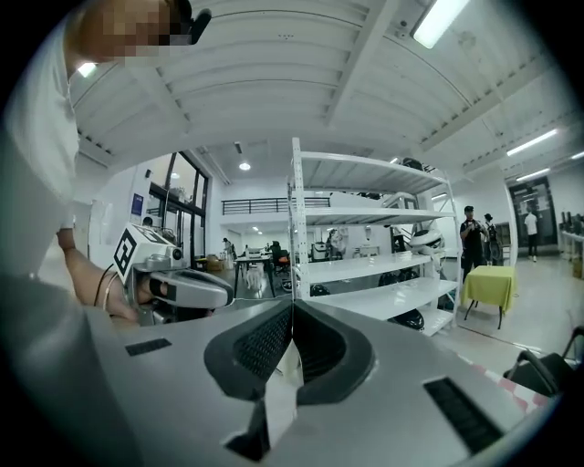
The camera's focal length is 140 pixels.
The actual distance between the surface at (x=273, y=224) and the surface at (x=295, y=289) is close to 5.30 metres.
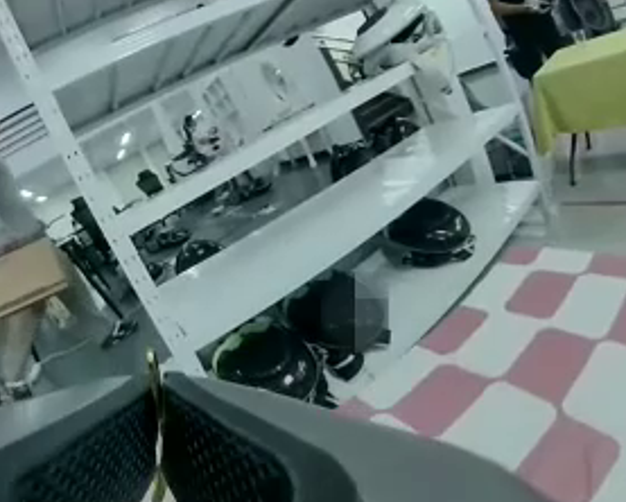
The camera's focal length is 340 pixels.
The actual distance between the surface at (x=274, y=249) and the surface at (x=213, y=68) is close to 0.88 metres.
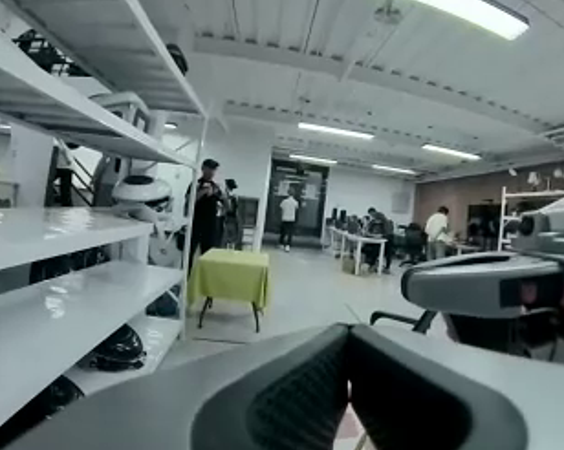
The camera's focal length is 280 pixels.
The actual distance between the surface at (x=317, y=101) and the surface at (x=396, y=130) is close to 1.59 metres.
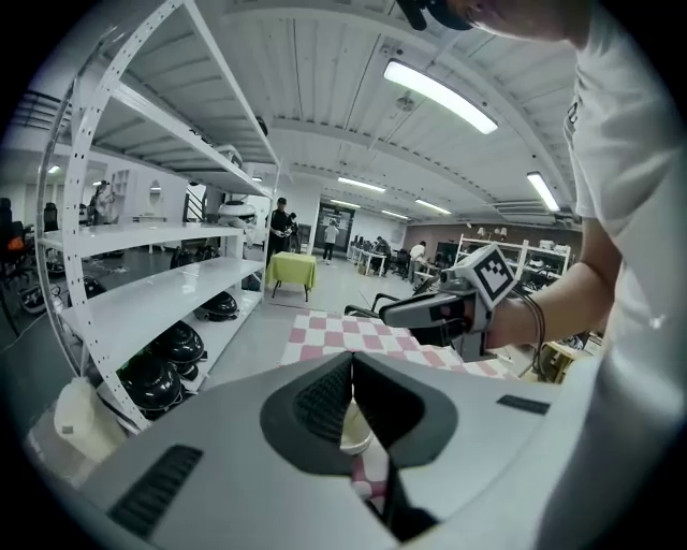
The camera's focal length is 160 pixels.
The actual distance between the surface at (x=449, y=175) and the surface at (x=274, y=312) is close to 3.99 metres.
